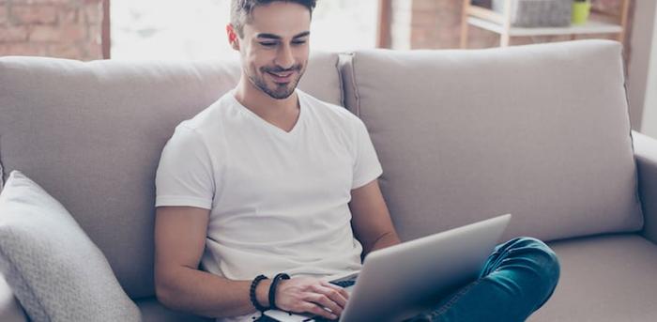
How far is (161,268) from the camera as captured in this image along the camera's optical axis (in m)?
1.59

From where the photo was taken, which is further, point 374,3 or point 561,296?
point 374,3

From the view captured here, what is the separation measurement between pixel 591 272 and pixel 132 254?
105cm

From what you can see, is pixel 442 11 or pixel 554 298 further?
pixel 442 11

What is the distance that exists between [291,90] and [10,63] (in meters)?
0.56

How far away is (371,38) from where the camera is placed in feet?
11.8

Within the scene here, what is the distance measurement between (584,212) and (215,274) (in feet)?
3.28

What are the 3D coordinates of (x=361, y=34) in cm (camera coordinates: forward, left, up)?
(356, -14, 53)

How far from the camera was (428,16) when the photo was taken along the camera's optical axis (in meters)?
3.45

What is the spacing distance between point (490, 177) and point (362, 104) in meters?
0.35

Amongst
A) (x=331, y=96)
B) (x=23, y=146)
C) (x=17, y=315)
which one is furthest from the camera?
(x=331, y=96)

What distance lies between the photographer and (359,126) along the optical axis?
1.84 meters

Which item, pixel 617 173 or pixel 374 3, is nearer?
pixel 617 173

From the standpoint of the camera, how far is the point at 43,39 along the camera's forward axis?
2.89 meters

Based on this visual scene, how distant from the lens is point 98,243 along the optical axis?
5.59 ft

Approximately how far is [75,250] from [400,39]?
2.28m

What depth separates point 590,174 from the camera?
2121 millimetres

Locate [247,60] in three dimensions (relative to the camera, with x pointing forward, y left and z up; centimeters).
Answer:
(169, 16, 20)

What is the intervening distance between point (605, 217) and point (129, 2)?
1873mm

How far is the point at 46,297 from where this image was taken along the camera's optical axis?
52.4 inches

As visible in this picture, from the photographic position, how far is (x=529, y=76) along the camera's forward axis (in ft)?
6.90

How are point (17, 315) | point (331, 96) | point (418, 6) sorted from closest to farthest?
point (17, 315) → point (331, 96) → point (418, 6)

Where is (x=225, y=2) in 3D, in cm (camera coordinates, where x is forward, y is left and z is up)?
(326, 40, 61)
